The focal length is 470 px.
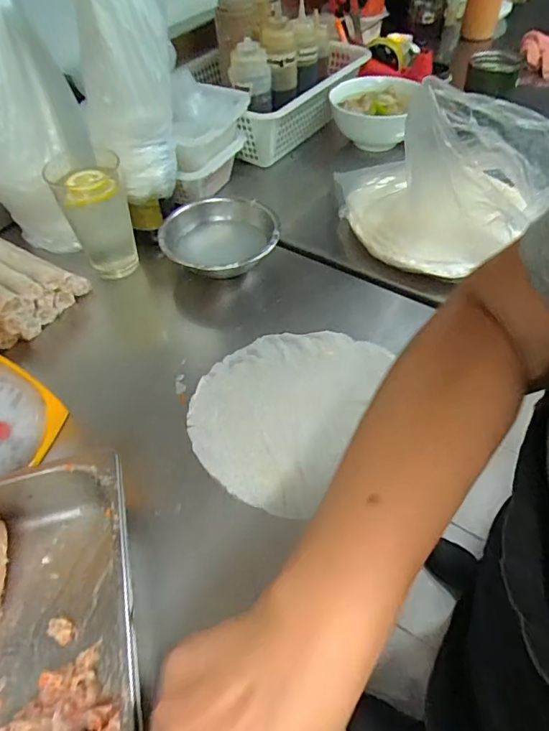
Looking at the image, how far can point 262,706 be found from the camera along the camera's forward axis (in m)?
0.200

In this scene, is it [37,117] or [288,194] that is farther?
[288,194]

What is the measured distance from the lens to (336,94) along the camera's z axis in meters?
0.809

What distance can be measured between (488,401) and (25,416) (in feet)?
1.328

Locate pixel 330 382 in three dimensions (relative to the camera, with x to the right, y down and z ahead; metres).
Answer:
(0.060, 0.018, 0.509)

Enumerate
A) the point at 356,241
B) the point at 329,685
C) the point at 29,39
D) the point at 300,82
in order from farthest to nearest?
the point at 300,82 → the point at 356,241 → the point at 29,39 → the point at 329,685

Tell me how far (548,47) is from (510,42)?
466mm

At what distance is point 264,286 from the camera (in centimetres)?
61.6

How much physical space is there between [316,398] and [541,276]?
28.1 cm

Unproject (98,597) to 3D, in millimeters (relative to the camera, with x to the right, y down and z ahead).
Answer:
(-144, 190, 388)

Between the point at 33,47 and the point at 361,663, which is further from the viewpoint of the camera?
the point at 33,47

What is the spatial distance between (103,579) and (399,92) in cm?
87.2

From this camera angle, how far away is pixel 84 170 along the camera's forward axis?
1.953 feet

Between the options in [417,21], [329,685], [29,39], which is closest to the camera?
[329,685]

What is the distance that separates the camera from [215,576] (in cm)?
41.9

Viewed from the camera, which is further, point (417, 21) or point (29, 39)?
point (417, 21)

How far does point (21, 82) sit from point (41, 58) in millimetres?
40

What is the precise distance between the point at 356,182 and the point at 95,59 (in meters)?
0.389

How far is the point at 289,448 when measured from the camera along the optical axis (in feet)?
1.543

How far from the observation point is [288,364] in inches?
20.93

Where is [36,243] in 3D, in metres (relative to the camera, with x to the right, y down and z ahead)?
(-0.344, -0.176, 0.685)

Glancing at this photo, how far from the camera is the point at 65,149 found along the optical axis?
1.903 feet

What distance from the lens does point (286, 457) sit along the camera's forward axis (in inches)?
18.28
